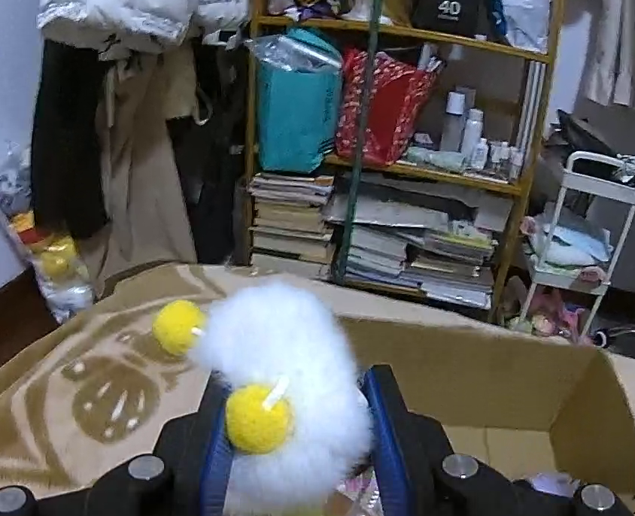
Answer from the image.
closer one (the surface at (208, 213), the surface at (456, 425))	The surface at (456, 425).
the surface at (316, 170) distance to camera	43.8 inches.
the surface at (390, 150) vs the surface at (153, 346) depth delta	23.3 inches.
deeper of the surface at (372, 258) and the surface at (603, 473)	The surface at (372, 258).
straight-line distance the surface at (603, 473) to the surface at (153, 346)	17.1 inches.
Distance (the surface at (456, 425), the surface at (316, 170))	32.4 inches.
